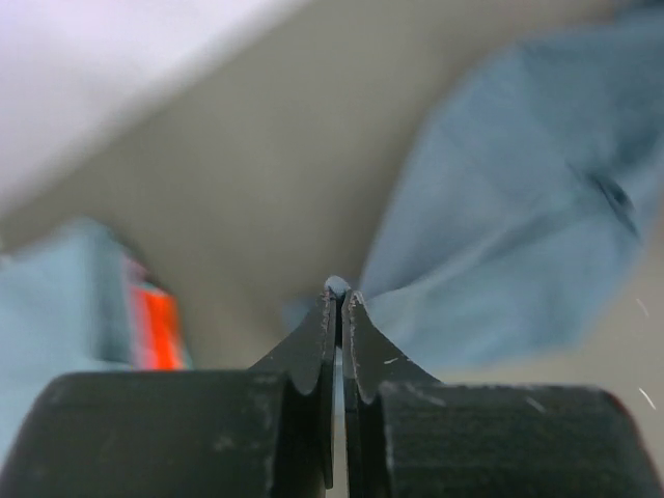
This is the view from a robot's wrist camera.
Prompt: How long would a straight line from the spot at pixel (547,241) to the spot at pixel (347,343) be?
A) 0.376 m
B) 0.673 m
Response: A) 0.376 m

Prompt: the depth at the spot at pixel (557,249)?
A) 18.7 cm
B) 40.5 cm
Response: B) 40.5 cm

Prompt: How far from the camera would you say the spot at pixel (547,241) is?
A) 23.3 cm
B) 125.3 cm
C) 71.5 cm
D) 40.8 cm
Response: D) 40.8 cm

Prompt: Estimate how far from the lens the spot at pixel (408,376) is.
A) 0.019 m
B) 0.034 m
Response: B) 0.034 m

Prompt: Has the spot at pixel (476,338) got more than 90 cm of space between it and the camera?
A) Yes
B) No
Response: B) No

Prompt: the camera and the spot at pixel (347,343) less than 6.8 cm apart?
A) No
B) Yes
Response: A) No

